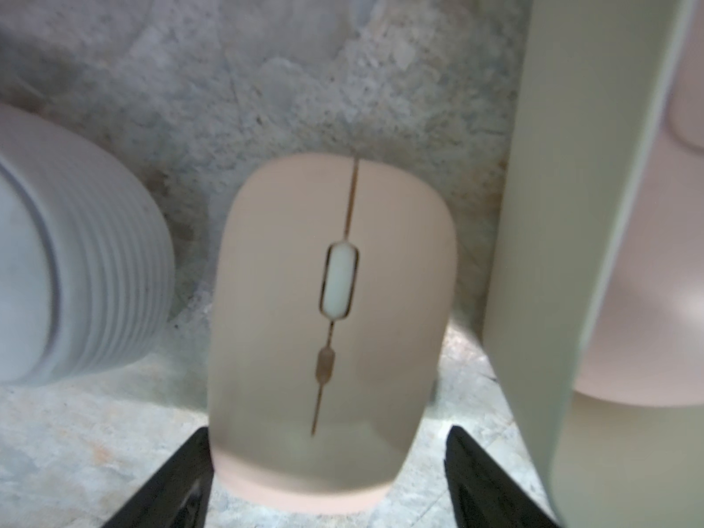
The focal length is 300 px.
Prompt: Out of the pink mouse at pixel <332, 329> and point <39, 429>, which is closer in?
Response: the pink mouse at pixel <332, 329>

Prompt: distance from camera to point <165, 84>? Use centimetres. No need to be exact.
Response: 7 cm

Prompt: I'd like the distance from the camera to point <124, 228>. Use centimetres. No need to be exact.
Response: 6 cm

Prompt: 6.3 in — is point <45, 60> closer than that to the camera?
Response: yes

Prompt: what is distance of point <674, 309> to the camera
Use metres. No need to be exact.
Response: 0.08 m

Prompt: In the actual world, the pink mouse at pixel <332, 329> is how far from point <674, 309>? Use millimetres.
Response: 90 mm

